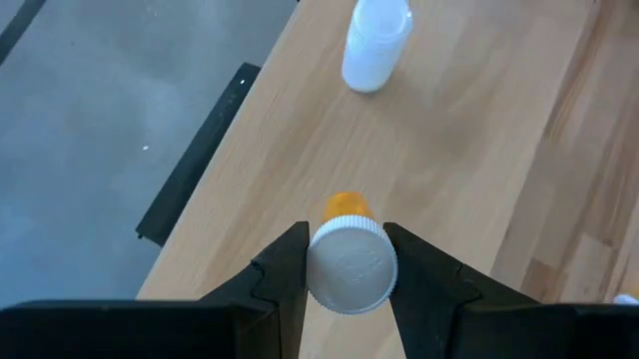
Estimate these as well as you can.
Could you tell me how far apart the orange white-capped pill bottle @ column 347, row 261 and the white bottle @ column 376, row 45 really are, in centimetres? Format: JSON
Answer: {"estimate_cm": 13.1}
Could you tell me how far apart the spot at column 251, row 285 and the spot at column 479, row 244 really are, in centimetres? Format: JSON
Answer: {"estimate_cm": 18.5}
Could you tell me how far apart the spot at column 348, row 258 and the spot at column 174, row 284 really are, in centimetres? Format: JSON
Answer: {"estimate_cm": 15.7}
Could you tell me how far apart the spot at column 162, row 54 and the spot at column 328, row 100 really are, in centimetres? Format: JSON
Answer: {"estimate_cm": 131.5}
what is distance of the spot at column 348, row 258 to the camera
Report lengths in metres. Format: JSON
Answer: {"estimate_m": 0.087}
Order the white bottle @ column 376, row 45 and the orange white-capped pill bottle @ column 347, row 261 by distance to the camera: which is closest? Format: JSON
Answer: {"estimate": "orange white-capped pill bottle"}
